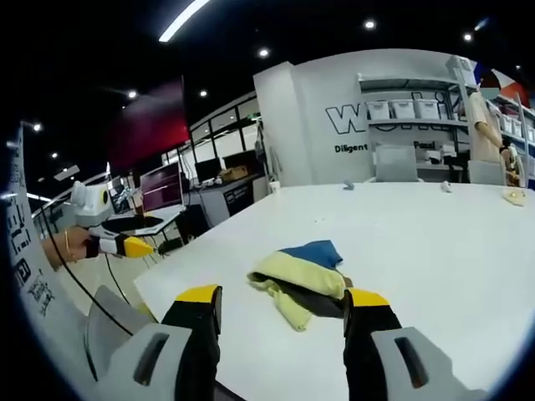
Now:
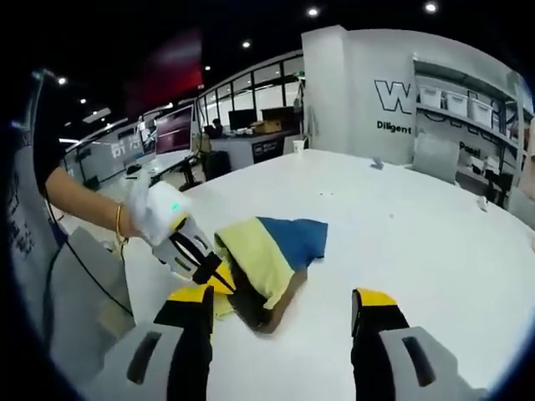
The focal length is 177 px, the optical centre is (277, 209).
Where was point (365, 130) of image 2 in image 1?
[325, 158]
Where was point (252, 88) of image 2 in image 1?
[211, 137]
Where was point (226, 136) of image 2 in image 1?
[197, 189]
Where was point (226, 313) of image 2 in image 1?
[293, 323]
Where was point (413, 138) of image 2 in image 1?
[371, 153]
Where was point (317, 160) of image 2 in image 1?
[297, 195]
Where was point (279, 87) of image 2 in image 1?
[237, 132]
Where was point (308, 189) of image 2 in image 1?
[302, 220]
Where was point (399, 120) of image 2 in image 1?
[355, 140]
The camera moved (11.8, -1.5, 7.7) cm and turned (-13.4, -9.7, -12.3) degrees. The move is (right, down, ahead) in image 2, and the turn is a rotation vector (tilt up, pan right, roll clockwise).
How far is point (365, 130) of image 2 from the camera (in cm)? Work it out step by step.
In image 1: (325, 158)
Lens distortion: too large to triangulate
Depth by eye ≈ 222.4 cm
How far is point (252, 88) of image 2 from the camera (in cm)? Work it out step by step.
In image 1: (211, 137)
Lens distortion: too large to triangulate
Depth by eye ≈ 379.7 cm
